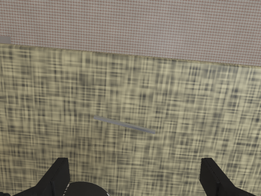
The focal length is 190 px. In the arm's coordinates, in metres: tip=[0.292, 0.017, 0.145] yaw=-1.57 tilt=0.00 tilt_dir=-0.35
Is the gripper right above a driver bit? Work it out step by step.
Driver bit: at (124, 124)
Going straight down, the gripper lands at: (134, 119)
Gap right in the image ≈ -0.012 m
Gap up in the image ≈ -0.005 m
Image right, in the arm's axes = (cos(yaw), sin(yaw)) = (cos(-1.57), sin(-1.57)) = (0.001, -1.000)
Image up, in the arm's axes = (-sin(yaw), cos(yaw)) = (1.000, 0.001)
Move = gap right × image right + gap up × image up = -0.012 × (0.001, -1.000) + (-0.005) × (1.000, 0.001) = (-0.005, 0.012) m
New position = tip + move = (0.292, 0.017) + (-0.005, 0.012) = (0.287, 0.029) m
Length of the move = √((-0.005)² + 0.012²) = 0.013 m
Lined up (within 0.02 m)? 0.013 < 0.02, so yes
